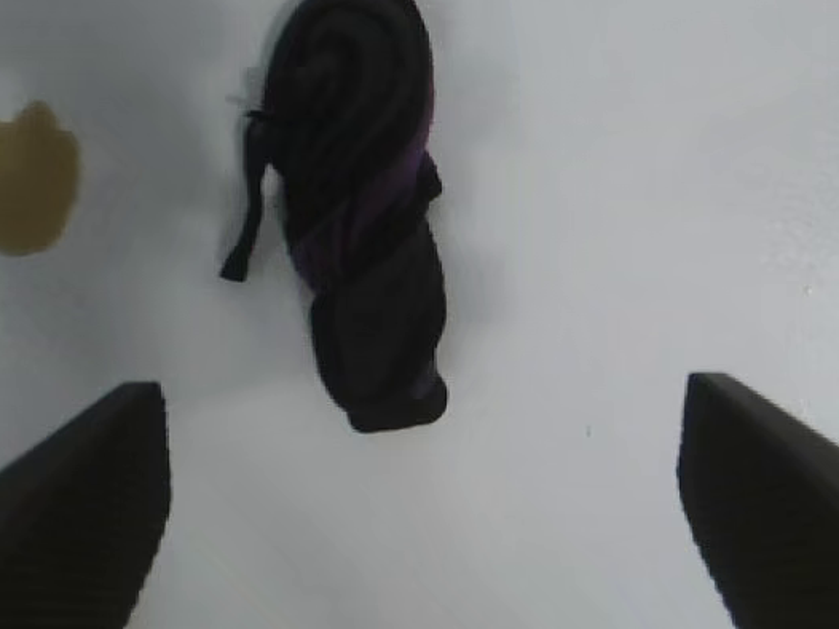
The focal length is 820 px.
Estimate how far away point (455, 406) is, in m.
0.236
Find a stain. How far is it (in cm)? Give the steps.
Location: (23, 158)
Endpoints: (21, 110), (21, 254)
Size in the image = 254 − 110 = 144 px
True size ≈ 4.5 cm
Depth = focal length × true size / size in the image = 820 × 4.5 / 144 = 25.6 cm
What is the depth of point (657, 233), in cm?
23.2
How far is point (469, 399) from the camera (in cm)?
23.6
